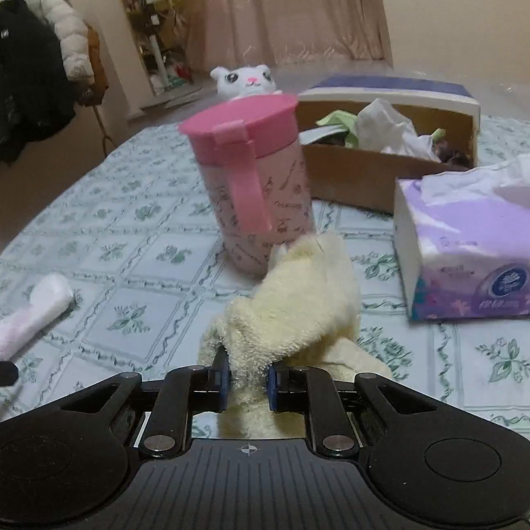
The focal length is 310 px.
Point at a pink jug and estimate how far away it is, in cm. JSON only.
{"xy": [255, 179], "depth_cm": 19.1}
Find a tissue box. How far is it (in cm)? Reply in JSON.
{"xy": [482, 260], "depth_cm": 14.0}
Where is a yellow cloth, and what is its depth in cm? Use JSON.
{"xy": [290, 306], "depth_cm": 13.2}
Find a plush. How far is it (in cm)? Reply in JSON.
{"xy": [243, 81], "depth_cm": 49.9}
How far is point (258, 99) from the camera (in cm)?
21.2
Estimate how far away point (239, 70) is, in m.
0.509
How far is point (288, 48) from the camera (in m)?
1.610
